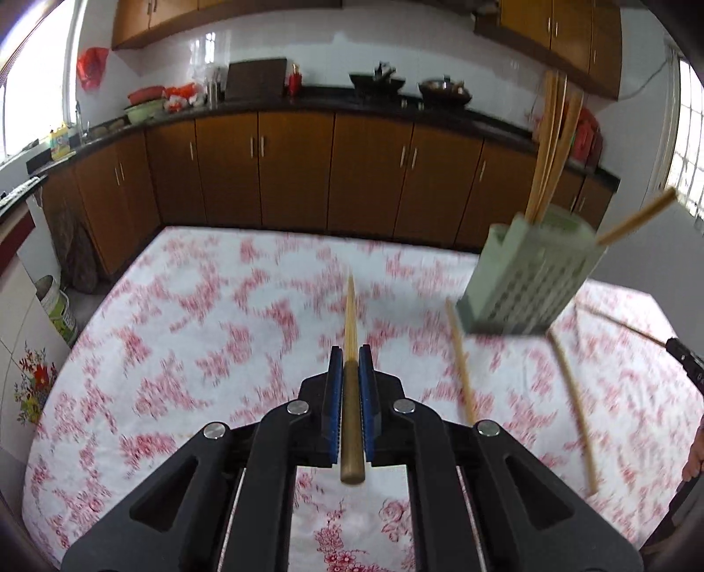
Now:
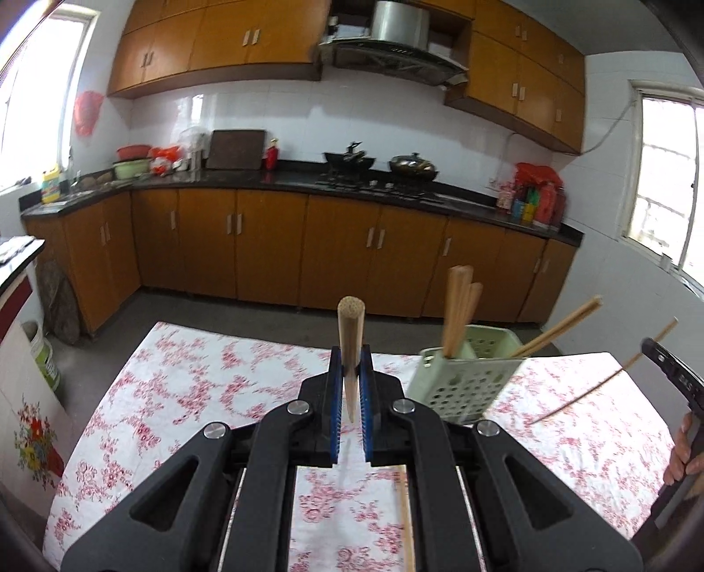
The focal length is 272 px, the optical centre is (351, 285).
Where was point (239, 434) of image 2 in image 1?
on the gripper
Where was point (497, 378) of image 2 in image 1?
[576, 272]
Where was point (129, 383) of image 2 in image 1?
[126, 292]
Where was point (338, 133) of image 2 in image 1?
[364, 59]
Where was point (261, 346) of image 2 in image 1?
[287, 237]
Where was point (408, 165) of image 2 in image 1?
[440, 87]
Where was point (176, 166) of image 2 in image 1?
[192, 102]
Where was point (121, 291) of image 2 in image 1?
[139, 230]
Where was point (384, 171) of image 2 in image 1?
[414, 96]
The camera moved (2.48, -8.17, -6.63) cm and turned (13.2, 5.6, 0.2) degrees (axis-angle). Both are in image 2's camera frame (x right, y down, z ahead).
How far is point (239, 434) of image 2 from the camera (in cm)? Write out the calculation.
Match in image 1: it moves with the camera, so can't triangulate
Depth by eye: about 6.9 cm
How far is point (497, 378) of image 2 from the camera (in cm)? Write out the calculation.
Match in image 1: (576, 272)
Lens distortion: too large to triangulate
Depth by eye: about 29.3 cm
